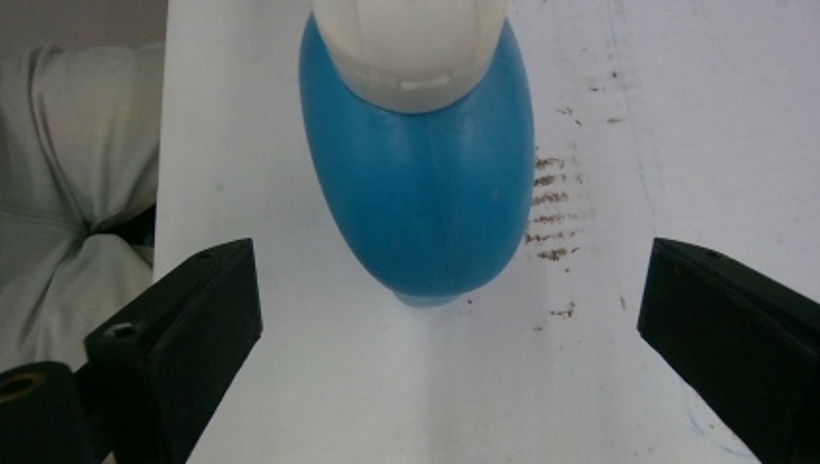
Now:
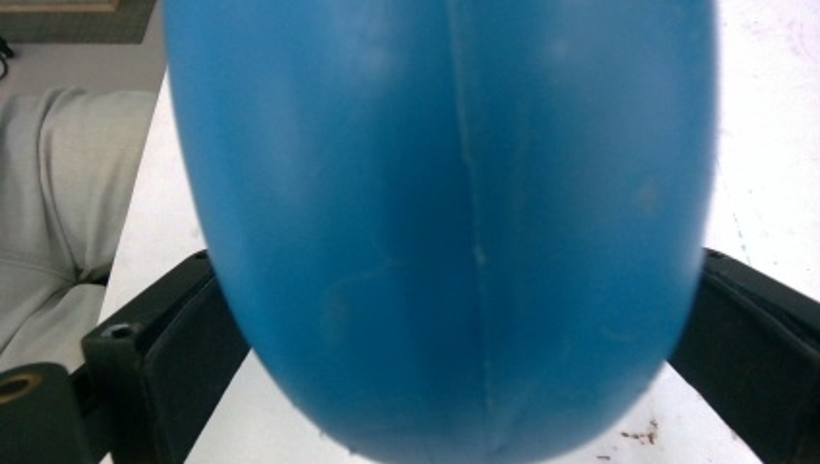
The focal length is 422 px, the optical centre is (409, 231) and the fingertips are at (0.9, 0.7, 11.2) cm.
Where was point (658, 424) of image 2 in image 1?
[575, 304]
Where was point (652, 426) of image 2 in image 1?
[571, 305]
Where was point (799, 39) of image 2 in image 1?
[700, 3]
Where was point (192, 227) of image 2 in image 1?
[217, 182]
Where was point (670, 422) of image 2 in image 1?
[582, 302]
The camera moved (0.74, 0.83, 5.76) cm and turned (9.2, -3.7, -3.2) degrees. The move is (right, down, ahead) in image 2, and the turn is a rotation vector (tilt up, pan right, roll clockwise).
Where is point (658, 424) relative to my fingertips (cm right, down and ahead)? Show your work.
In image 1: (575, 304)
Lens distortion: small
Corrected for the turn = (575, 304) rotated by (-9.2, 3.7, 3.2) degrees = (609, 391)
Parallax in x = 609 - 658 = -49 px
Pixels from centre = 609 - 409 = 200 px
Depth = (focal length * move right - pixels from centre * move ahead) / parallax = (422 * 0.74 - 200 * 5.76) / (-49) = (312.28 - 1152) / (-49) = -839.72 / (-49) = 17.1 cm
Right of the camera = (x - centre x) * depth / focal length = (658 - 409) * 17.1 / 422 = 10.1 cm
Down from the camera = (y - centre y) * depth / focal length = (424 - 231) * 17.1 / 422 = 7.8 cm
Offset = (right, down, depth) - fingertips = (10.1, 7.8, 17.1) - (0.9, 0.7, 11.2) = (9.2, 7.1, 5.9) cm
Between the fingers? no
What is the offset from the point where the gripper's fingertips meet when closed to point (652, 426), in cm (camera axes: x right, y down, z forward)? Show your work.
In image 1: (571, 305)
Lens distortion: small
Corrected for the turn = (571, 305) rotated by (-9.2, 3.7, 3.2) degrees = (605, 391)
Parallax in x = 605 - 652 = -47 px
Pixels from centre = 605 - 409 = 196 px
Depth = (focal length * move right - pixels from centre * move ahead) / parallax = (422 * 0.74 - 196 * 5.76) / (-47) = (312.28 - 1128.96) / (-47) = -816.68 / (-47) = 17.4 cm
Right of the camera: about 10.2 cm
Down from the camera: about 8.2 cm
Offset = (right, down, depth) - fingertips = (10.2, 8.2, 17.4) - (0.9, 0.7, 11.2) = (9.3, 7.5, 6.2) cm
Between the fingers? no
